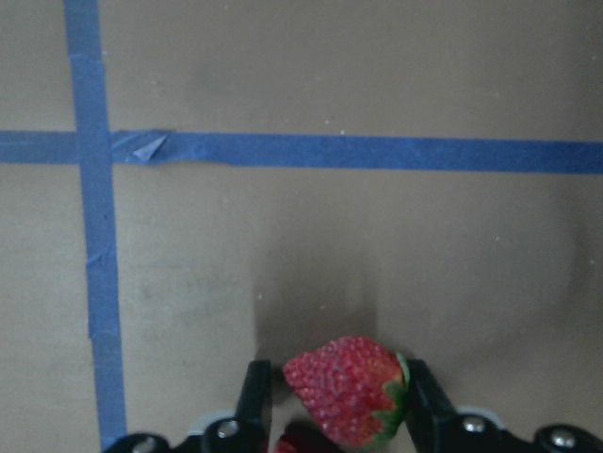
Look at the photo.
So how far away from us is the spot at (473, 273) in this picture?

Seen from the camera, the spot at (473, 273) lies at a depth of 14.5 centimetres.

How far from the spot at (302, 14) is the spot at (526, 433)?

From the spot at (526, 433) to the spot at (302, 14) it is 16.1 centimetres.

How far would I have to move to get from the spot at (473, 330) to the spot at (280, 62) in a straight line?

Measured point to point, the spot at (473, 330) and the spot at (280, 62) are 10.8 centimetres apart.

